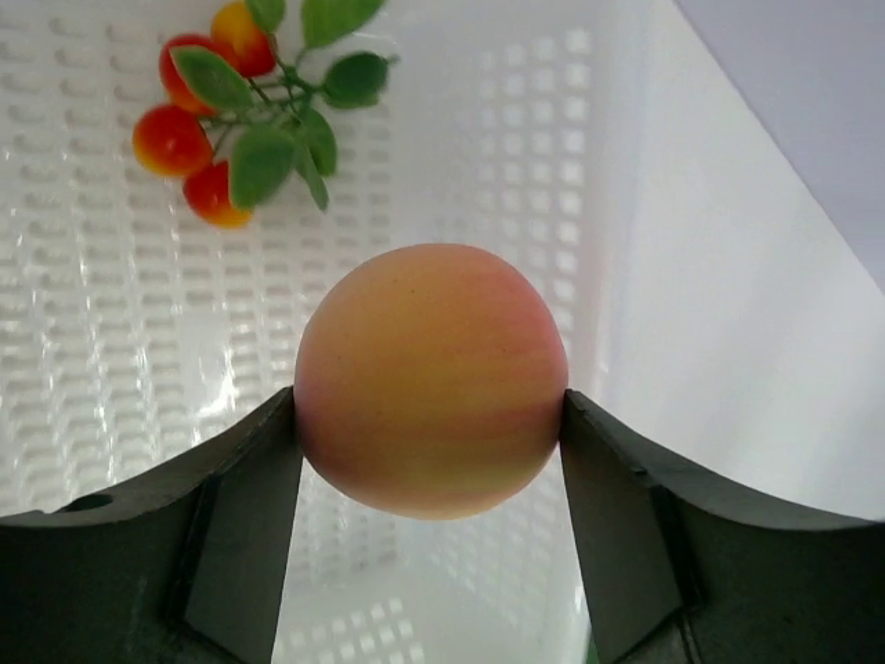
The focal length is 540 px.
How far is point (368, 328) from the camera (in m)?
0.12
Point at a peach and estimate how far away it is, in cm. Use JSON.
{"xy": [433, 381], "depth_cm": 12.0}
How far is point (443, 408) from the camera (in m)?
0.12
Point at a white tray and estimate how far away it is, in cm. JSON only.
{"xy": [97, 346], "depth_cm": 20.9}
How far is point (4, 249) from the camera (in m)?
0.19
